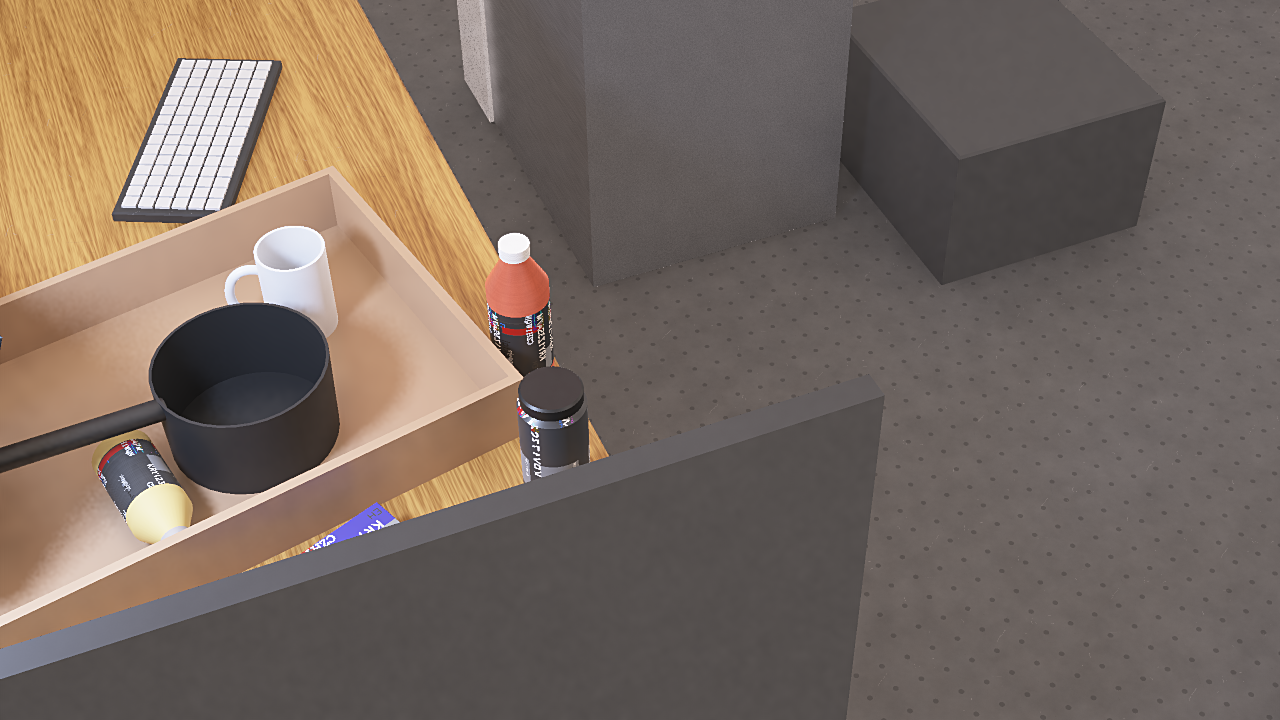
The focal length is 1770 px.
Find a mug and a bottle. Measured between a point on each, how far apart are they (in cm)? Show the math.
Mug: at (292, 274), depth: about 176.1 cm
Bottle: at (520, 307), depth: about 170.4 cm
Difference in the image plane: about 23.4 cm
Depth difference = 176.1 - 170.4 = 5.7 cm
Total distance = sqrt(difference in the image plane^2 + depth difference^2) = sqrt(23.4^2 + 5.7^2) = 24.1 cm
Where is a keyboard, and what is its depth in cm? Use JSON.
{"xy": [198, 140], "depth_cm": 205.9}
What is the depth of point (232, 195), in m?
1.991
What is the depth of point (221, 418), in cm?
175.1
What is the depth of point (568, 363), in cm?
285.1
